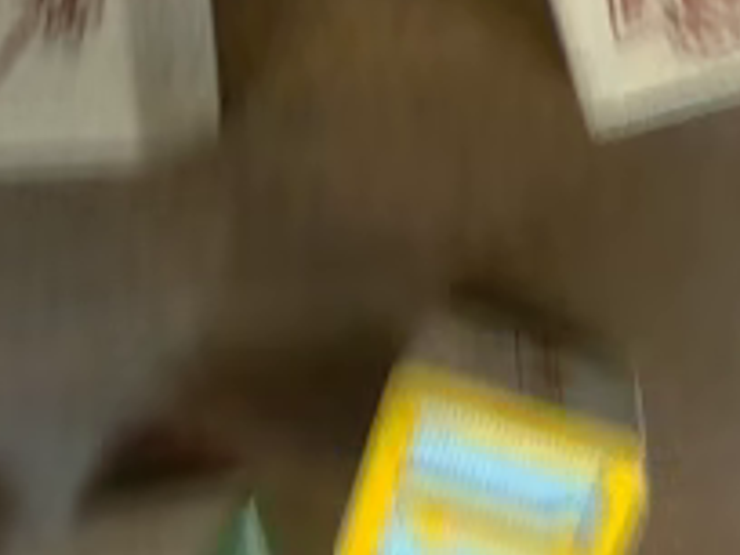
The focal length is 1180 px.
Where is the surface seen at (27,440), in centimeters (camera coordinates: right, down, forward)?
(-5.0, 2.4, 17.5)

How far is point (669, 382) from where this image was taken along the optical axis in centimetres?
15.6

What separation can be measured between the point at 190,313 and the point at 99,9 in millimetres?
52

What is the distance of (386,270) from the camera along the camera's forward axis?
159 millimetres

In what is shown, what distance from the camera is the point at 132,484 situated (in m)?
0.17

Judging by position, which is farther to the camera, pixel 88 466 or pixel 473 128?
pixel 88 466

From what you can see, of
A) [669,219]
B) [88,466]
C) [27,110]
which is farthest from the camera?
[88,466]

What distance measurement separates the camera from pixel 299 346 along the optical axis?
16.4 cm

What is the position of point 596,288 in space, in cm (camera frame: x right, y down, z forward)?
(3.0, 0.1, 15.4)

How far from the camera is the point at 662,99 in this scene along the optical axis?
11.7cm

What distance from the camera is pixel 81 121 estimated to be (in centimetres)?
12.9

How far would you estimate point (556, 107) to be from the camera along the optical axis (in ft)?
0.49

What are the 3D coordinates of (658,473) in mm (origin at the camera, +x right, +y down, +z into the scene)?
(40, 27, 159)

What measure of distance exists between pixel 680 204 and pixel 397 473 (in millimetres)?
51

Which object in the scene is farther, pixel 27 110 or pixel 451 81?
pixel 451 81

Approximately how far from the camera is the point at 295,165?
0.16 meters

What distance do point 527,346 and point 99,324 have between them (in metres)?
0.06

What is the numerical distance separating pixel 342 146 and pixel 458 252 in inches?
0.81

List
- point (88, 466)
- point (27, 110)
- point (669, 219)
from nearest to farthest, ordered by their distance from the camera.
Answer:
point (27, 110) → point (669, 219) → point (88, 466)

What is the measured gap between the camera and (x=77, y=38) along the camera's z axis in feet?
0.42

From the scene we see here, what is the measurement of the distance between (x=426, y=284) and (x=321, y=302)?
0.049 feet
